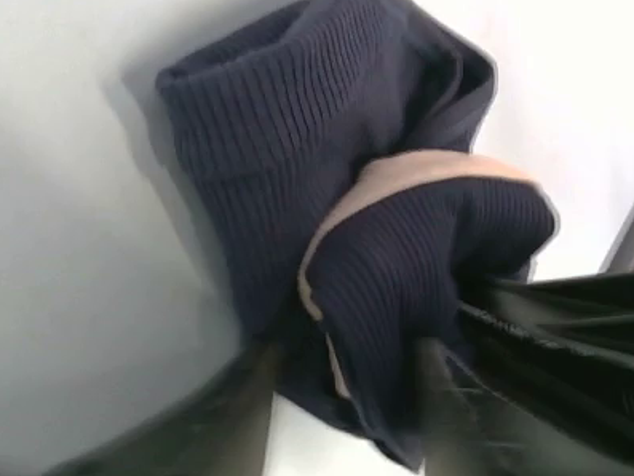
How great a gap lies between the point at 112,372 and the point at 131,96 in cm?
5.4

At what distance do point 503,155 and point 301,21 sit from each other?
0.448 ft

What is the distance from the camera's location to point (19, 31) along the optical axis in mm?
105

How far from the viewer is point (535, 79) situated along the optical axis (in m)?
0.25

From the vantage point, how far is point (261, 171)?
0.12 m

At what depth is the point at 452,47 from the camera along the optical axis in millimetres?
166

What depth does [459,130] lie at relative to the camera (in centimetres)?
16.9

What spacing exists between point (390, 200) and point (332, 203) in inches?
0.52

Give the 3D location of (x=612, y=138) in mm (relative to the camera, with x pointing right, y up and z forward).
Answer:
(161, 54, 335)

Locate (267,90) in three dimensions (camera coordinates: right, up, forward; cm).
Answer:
(-0.9, 2.7, 11.9)

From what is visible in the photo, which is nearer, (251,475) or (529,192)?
(251,475)

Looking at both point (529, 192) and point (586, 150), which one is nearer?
point (529, 192)

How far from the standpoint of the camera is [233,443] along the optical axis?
0.310ft

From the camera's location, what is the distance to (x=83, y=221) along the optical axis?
11.7cm

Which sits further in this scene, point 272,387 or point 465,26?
point 465,26

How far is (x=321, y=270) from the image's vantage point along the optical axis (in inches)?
5.27

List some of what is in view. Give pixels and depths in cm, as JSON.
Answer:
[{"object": "navy underwear", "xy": [342, 162], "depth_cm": 14.5}]
